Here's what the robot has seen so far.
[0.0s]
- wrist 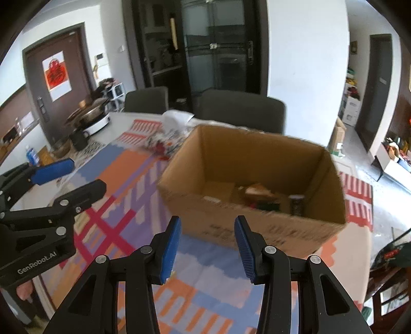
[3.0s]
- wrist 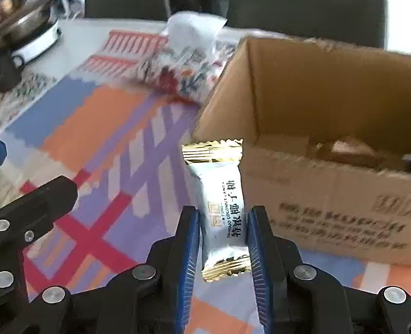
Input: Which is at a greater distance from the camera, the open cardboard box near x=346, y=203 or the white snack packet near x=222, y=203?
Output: I'd go with the open cardboard box.
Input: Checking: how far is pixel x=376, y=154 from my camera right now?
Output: About 11.2 inches.
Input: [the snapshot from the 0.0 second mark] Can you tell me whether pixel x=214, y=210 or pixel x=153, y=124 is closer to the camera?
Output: Pixel x=214, y=210 sits closer.
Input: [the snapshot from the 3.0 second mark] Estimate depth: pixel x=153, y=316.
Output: Roughly 2.9 inches.
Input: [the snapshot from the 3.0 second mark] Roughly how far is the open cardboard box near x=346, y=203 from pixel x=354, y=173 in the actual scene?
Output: They're about 1.4 inches apart.
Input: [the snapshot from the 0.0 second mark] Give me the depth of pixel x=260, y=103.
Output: Around 20.8 inches.
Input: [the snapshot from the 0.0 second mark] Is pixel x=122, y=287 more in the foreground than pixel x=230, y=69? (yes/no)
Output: yes
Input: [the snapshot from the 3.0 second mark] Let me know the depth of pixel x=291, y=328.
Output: It's 2.8 inches away.
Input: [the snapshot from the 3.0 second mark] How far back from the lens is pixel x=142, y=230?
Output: The camera is 13.5 inches from pixel x=142, y=230.
